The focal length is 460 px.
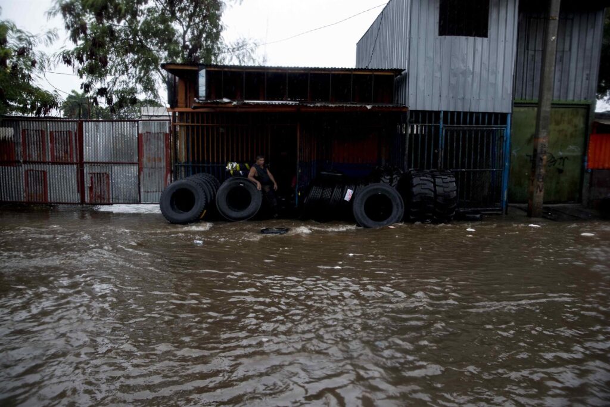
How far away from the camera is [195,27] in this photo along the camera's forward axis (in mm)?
19594

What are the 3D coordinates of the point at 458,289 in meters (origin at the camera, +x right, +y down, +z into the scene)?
(1.93, 1.08, 5.76)

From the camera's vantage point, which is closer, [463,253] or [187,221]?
[463,253]

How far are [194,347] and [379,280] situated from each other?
286 centimetres

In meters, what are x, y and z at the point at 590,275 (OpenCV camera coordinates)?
(4.04, 1.01, 6.52)

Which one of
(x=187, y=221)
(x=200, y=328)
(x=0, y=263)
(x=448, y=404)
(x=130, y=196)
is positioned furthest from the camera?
(x=130, y=196)

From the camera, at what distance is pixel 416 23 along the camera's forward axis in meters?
12.0

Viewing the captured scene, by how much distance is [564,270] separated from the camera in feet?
22.1

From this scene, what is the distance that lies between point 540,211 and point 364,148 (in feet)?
16.0

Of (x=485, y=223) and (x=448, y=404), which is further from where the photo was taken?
(x=485, y=223)

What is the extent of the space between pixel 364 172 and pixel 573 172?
6.11 metres

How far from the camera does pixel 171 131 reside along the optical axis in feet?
41.1

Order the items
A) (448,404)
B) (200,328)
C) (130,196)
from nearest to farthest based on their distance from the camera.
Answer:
(448,404) → (200,328) → (130,196)

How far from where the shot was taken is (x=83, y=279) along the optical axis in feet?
20.0

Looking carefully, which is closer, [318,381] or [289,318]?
[318,381]

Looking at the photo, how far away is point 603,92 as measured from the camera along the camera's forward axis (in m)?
18.2

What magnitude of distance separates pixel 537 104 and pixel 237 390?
468 inches

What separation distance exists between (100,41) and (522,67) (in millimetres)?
15125

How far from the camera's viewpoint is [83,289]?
5.66 m

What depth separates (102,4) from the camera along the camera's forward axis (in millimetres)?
17969

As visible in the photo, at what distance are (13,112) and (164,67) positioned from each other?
17.2 feet

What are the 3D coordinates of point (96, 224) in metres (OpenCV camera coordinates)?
(-4.78, 0.48, 10.55)

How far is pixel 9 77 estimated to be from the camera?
43.3 ft
